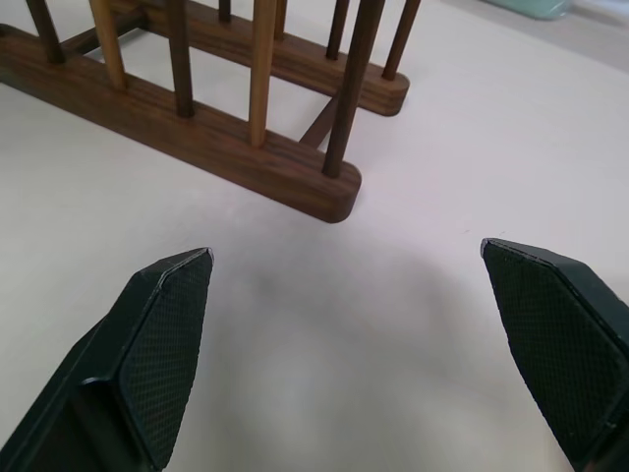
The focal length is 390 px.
**Question:** Range to point (228, 200)?
a: 19.3 inches
b: 6.8 inches
c: 13.7 inches
d: 9.7 inches
**Answer:** b

**Question:** In terms of distance to the camera, which is greater: point (311, 100) or point (372, 359)?
a: point (372, 359)
b: point (311, 100)
**Answer:** b

**Question:** depth from camera for point (403, 274)
a: 6.2 inches
b: 3.3 inches
c: 11.4 inches
d: 1.8 inches
**Answer:** a

**Question:** Along the camera's optical axis, how much farther is point (30, 96) than point (255, 292)?
a: 2.2 inches
b: 4.0 inches
**Answer:** a

**Question:** Length of the straight line joining point (121, 127) and point (372, 359)?
a: 21.0 inches
b: 6.1 inches
c: 11.3 inches
d: 3.3 inches
**Answer:** b

**Question:** Please tell me the depth of point (121, 127) as seen from the camera.
a: 3.4 inches
b: 32.8 inches
c: 15.4 inches
d: 7.3 inches
**Answer:** d

